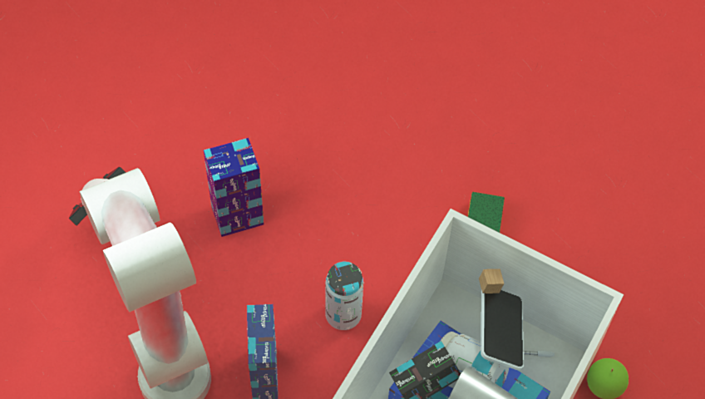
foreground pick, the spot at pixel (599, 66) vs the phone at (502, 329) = The phone at (502, 329)
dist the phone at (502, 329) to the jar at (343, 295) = 26 centimeters
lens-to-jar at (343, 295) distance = 206 centimeters
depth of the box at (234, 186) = 213 centimeters
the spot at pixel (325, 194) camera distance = 231 centimeters
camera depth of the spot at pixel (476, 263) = 212 centimeters
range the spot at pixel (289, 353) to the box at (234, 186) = 29 centimeters
